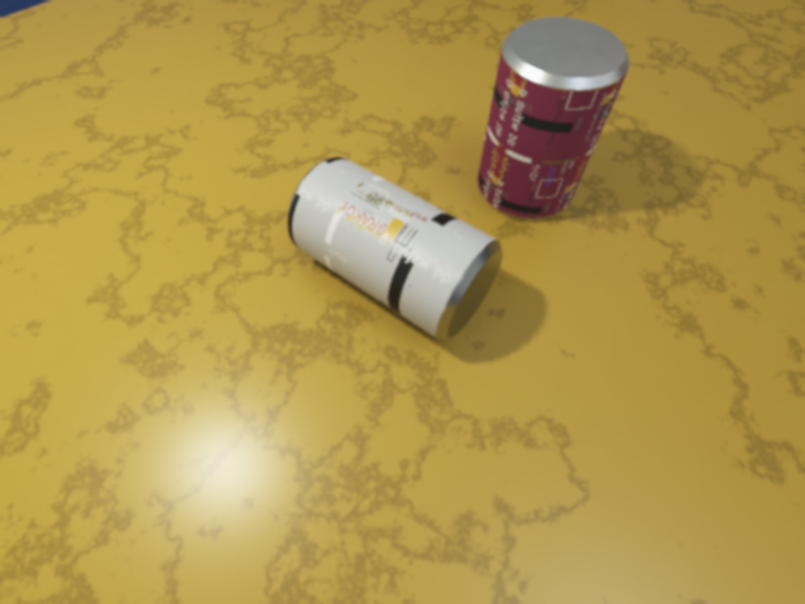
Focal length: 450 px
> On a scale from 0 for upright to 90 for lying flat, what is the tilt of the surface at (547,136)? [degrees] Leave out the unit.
0
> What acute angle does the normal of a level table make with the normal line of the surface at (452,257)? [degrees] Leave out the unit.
14
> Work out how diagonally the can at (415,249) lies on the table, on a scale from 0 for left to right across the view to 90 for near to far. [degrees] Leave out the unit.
37
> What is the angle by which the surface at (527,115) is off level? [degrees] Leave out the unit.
90
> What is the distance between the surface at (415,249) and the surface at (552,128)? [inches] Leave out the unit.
4.5
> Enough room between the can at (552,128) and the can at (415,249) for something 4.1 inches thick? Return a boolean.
false
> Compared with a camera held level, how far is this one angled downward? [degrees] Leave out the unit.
57
